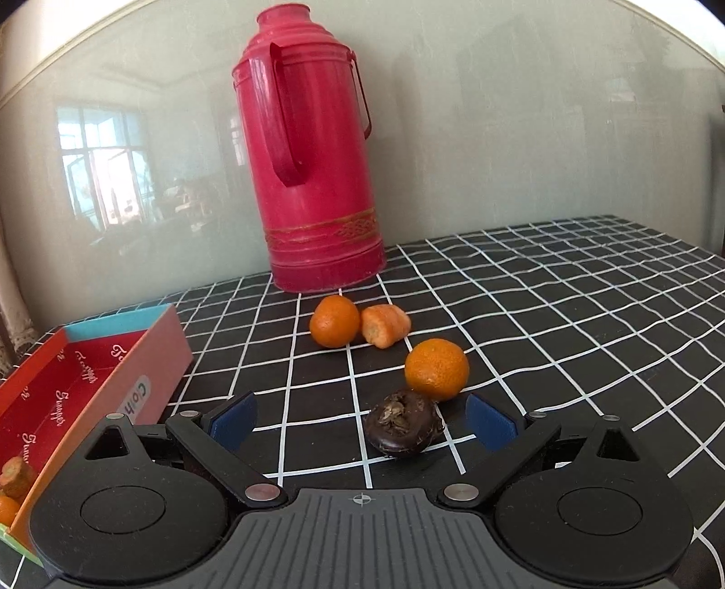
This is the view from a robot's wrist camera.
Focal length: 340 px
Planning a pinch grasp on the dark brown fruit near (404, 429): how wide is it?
It's about 37 mm across.
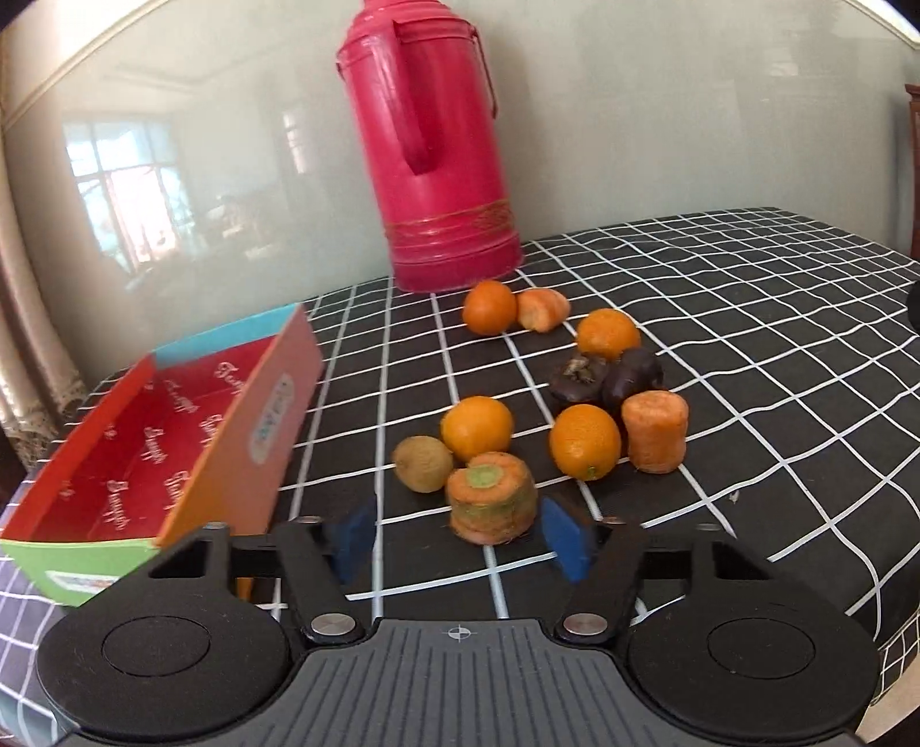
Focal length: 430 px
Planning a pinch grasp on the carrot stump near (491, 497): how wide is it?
It's about 33 mm across.
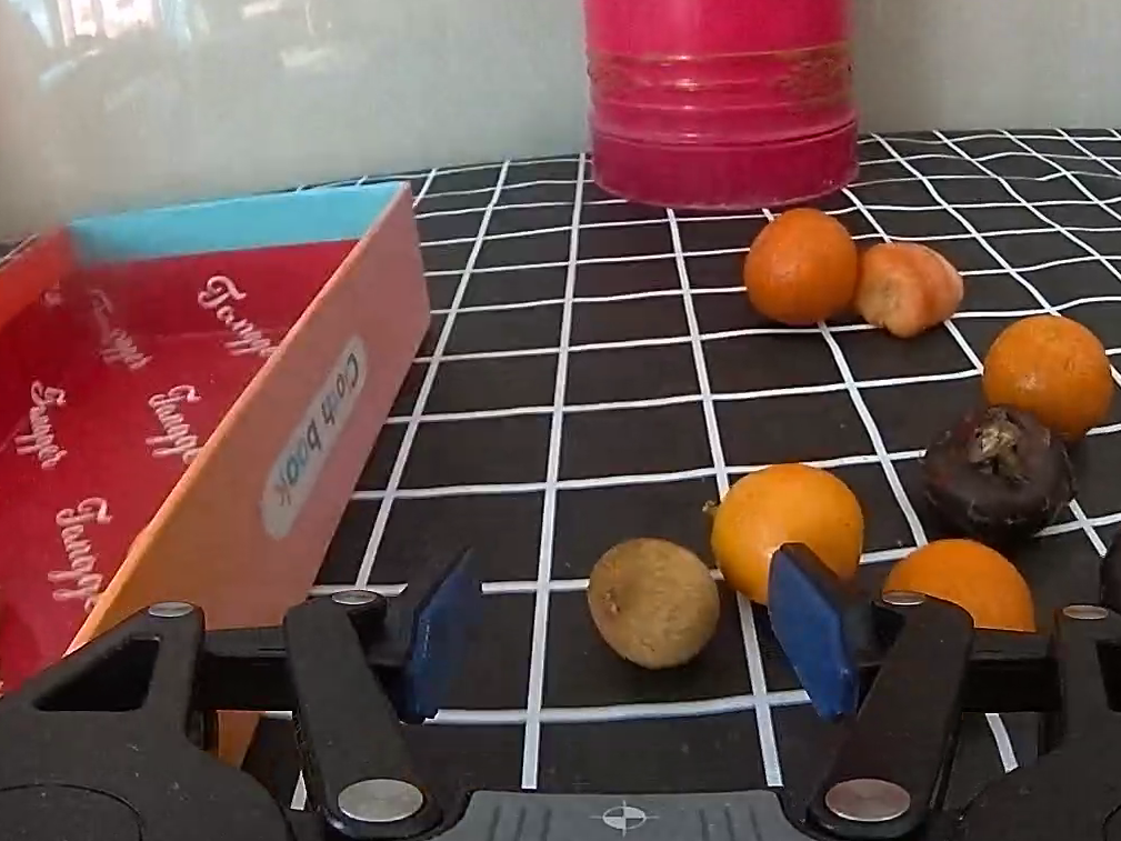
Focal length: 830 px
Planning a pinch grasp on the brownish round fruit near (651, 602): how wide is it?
It's about 26 mm across.
